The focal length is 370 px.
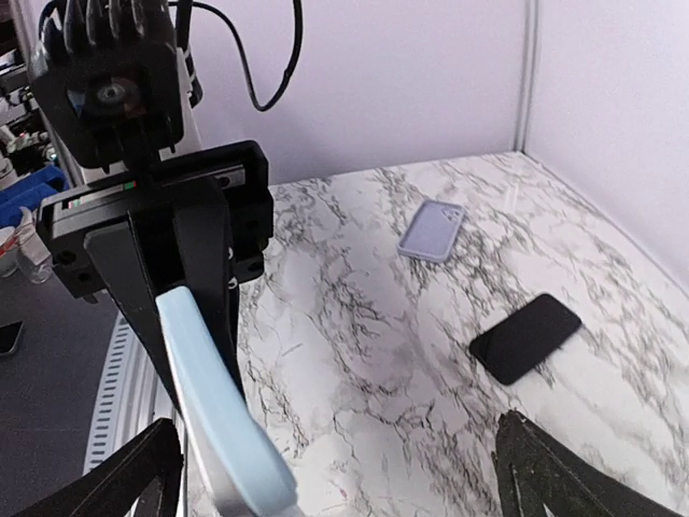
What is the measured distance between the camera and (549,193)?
636 millimetres

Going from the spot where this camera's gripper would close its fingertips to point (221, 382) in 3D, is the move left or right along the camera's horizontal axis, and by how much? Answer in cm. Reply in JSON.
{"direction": "left", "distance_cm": 3.0}

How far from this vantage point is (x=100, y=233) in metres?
0.115

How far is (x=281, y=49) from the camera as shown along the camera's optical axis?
622 millimetres

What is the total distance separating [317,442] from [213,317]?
261 millimetres

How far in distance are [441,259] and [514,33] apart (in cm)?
59.5

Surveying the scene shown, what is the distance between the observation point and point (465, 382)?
0.357 metres

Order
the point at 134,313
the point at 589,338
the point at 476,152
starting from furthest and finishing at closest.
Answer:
1. the point at 476,152
2. the point at 589,338
3. the point at 134,313

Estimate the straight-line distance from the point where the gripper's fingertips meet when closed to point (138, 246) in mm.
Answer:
91

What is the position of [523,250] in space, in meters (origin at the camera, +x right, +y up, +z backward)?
(0.284, 0.008, -0.513)

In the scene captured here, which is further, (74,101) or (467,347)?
(467,347)

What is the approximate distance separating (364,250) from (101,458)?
0.442 meters

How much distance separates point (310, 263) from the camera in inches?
20.96

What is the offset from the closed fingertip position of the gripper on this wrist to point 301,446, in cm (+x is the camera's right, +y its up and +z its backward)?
(-3.3, -12.8, -22.6)

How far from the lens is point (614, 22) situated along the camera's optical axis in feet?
1.435

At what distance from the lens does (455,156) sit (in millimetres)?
835

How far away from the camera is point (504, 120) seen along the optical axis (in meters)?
0.802

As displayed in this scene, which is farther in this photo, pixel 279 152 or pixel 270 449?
pixel 279 152

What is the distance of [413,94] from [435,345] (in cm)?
55.4

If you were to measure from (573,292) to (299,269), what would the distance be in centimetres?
38.7

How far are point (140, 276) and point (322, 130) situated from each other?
0.680 metres

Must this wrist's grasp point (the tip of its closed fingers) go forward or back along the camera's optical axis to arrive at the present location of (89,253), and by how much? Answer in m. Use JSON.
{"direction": "forward", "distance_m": 0.019}

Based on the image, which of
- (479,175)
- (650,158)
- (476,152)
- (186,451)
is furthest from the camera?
(476,152)

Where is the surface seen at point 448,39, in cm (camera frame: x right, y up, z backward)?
(23.7, 45.4, -66.6)

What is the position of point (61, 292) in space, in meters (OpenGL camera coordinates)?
(-0.476, -0.063, -0.523)

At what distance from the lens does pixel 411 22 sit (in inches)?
24.97

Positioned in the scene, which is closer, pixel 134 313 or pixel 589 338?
pixel 134 313
